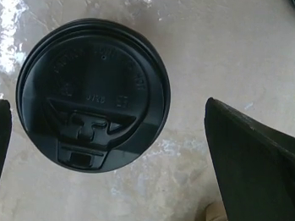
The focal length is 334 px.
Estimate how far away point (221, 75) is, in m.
0.28
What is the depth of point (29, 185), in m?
0.30
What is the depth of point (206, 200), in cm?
31.2
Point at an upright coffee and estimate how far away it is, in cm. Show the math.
Position in the image: (93, 94)
Endpoints: (38, 149), (147, 40)
Size in the image = √((147 − 38)² + (149 − 40)²) = 154 px
True size ≈ 8.7 cm
Distance = focal length × true size / size in the image = 334 × 8.7 / 154 = 18.9 cm
